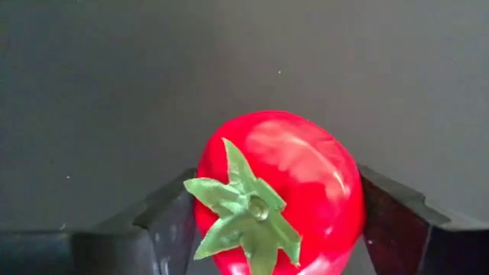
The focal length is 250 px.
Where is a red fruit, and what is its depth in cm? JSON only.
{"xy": [296, 156], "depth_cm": 8.1}
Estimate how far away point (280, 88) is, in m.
0.144
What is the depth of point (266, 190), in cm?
7.5
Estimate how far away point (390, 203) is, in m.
0.075
